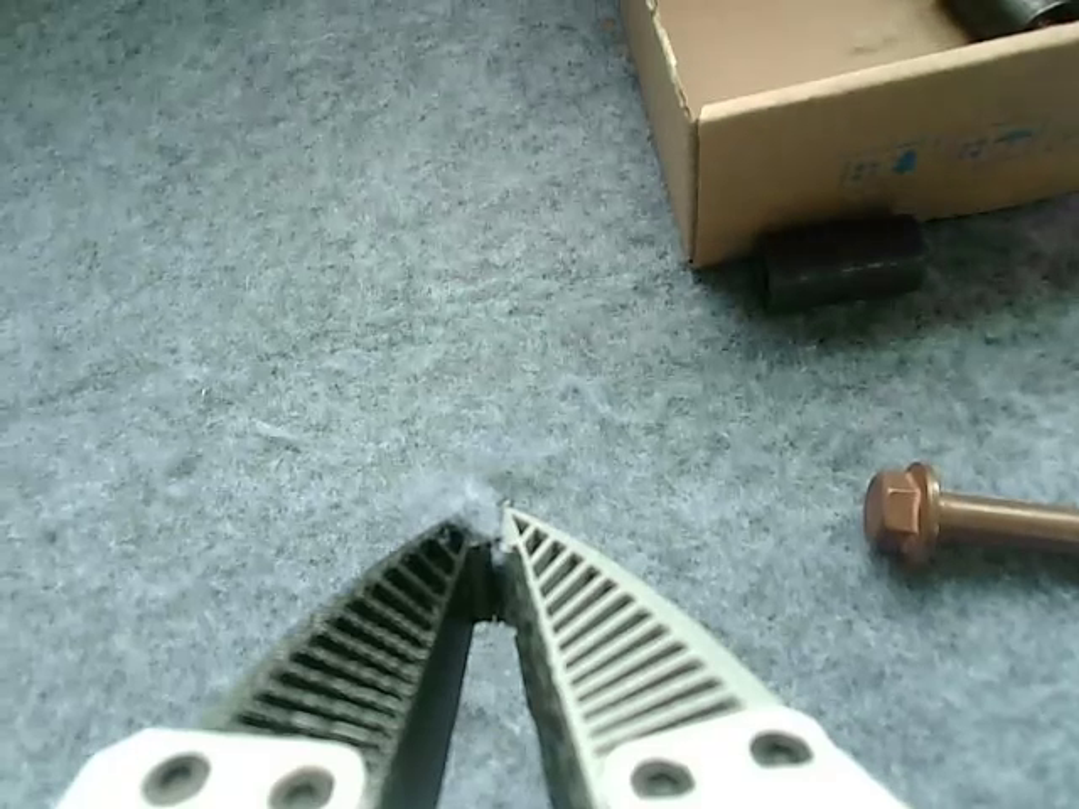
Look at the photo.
The real-world width of the bare sleeve @ (838, 260) is close to 1.8 centimeters.
Weighing the loose bolt @ (961, 514) against the bare sleeve @ (838, 260) for camera distance, the nearer is the loose bolt.
The span of the bare sleeve @ (838, 260) along its longest direction is 3.5 centimeters.
